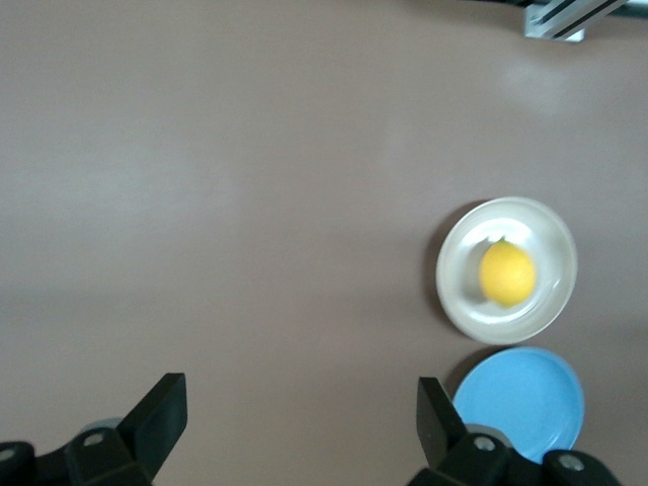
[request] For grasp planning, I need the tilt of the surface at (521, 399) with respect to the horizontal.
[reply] 1 deg
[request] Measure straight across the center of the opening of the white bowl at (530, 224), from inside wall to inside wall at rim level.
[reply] 19 cm
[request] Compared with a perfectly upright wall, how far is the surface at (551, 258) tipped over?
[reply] 74 deg
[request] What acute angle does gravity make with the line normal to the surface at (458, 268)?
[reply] 5 deg
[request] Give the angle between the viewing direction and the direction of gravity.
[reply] 7 deg
